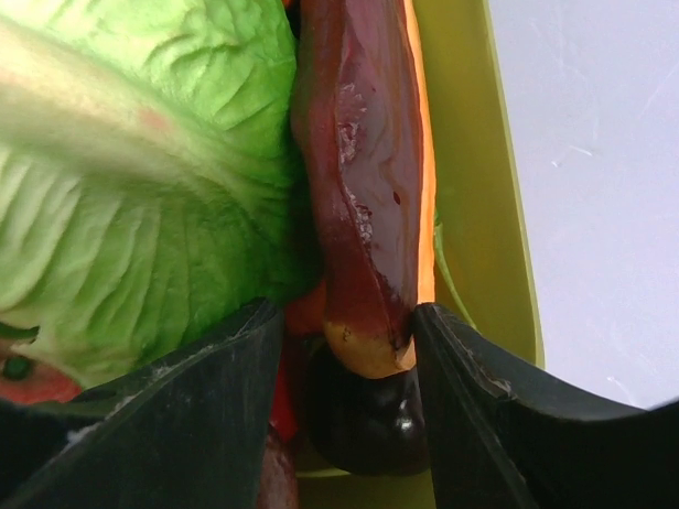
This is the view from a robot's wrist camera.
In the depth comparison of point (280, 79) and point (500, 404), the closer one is point (500, 404).
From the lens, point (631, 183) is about 31.1cm away.
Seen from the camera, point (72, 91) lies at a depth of 8.1cm.
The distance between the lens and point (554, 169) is 33.2cm.
